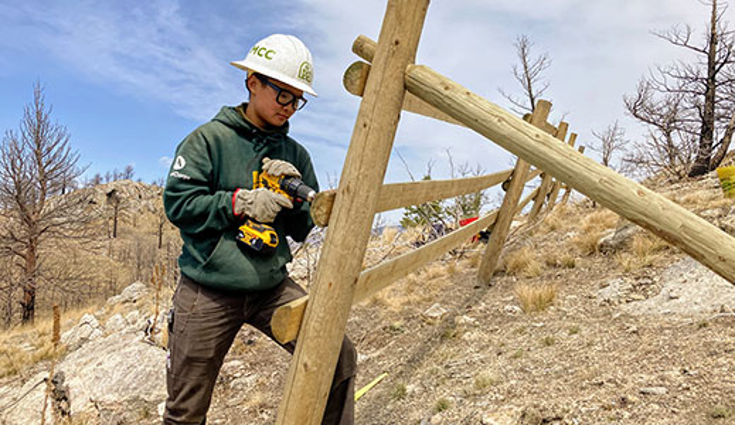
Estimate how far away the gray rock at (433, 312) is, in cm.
456.6
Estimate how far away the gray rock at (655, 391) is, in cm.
232.6
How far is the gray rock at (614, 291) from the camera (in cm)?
409.8
